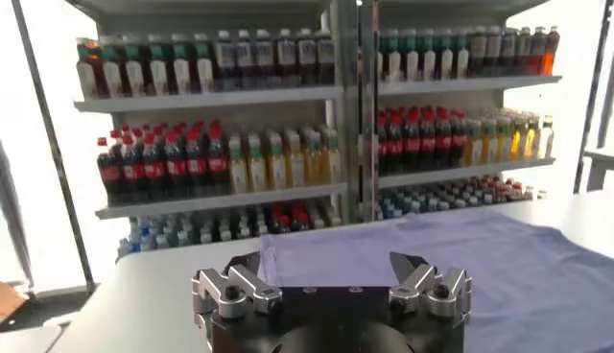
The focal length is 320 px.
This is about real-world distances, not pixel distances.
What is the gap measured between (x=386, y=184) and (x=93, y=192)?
131.6 cm

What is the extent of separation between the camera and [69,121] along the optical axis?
138.6 centimetres

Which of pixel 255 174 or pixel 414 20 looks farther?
pixel 414 20

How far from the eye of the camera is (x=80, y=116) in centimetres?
137.2

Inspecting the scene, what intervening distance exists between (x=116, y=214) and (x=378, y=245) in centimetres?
90.6

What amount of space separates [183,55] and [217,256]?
0.747 metres

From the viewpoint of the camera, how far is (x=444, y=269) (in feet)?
1.718

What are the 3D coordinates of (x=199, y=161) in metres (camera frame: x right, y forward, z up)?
(-0.384, 1.088, 0.062)

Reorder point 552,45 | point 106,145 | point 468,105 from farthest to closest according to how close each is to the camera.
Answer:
1. point 468,105
2. point 552,45
3. point 106,145

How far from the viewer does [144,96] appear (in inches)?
39.47

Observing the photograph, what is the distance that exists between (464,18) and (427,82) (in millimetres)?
610

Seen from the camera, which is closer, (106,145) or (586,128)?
(106,145)

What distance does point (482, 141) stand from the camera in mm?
1321

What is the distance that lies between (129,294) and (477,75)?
1410 millimetres

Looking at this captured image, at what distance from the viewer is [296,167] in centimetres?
116.9

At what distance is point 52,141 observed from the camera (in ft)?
2.932

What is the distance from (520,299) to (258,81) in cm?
96.9

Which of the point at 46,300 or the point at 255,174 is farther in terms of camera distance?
the point at 46,300

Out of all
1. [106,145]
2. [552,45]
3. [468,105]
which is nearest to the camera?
[106,145]

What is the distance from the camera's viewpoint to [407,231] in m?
0.665

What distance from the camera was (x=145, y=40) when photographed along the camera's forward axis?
1008 millimetres

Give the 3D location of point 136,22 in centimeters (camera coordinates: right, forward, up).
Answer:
(-68.8, 123.8, 62.2)

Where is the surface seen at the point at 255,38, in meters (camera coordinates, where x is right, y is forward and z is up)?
(-0.187, 1.078, 0.482)
